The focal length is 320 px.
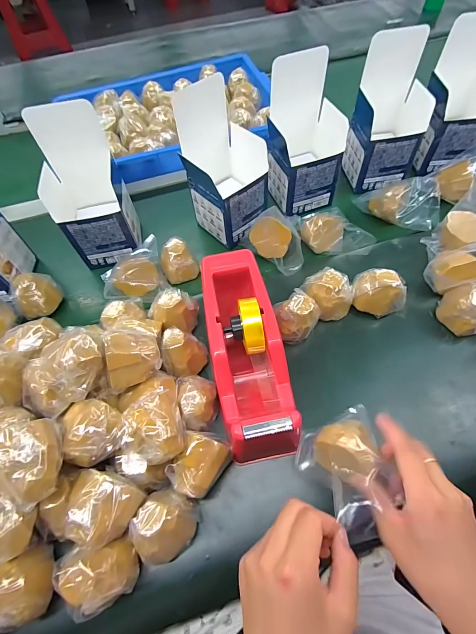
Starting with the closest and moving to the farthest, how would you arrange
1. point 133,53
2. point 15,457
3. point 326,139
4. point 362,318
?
point 15,457 < point 362,318 < point 326,139 < point 133,53

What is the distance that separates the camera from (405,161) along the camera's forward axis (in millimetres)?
473

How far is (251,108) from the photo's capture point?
0.578 m

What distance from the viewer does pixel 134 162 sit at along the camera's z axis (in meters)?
0.518

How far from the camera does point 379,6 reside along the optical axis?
2.687 ft

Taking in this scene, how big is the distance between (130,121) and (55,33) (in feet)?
6.471

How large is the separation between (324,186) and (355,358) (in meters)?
0.260

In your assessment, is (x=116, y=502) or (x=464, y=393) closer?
(x=116, y=502)

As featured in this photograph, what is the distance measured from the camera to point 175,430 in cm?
26.6

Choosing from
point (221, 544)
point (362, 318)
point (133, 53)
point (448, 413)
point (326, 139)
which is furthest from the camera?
point (133, 53)

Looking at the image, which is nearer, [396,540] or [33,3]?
[396,540]

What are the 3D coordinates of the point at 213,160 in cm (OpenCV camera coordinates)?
(-3.4, -21.5, 43.5)

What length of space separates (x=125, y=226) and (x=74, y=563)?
35.3cm

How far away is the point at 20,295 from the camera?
0.389m

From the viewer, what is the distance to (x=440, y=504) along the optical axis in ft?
0.742

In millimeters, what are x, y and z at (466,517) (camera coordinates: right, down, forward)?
(167, 146, 231)

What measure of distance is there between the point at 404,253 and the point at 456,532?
0.337 m

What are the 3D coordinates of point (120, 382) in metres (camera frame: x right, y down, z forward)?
(-0.110, 0.061, 0.295)

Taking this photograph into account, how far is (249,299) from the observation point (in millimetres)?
312

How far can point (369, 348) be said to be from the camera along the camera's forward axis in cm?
39.0

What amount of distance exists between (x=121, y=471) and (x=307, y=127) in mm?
497

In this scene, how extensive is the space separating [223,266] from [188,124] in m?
0.185

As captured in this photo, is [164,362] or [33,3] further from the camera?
[33,3]
